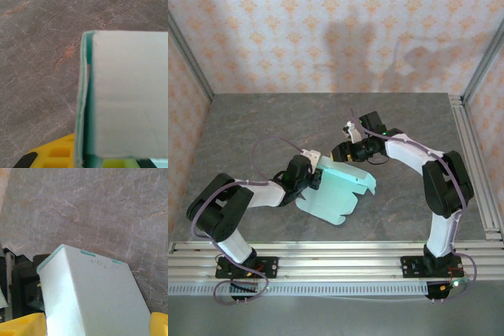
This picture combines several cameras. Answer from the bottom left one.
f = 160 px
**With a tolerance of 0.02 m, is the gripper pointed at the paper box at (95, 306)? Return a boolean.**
True

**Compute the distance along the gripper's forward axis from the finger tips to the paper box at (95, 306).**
0.021 m

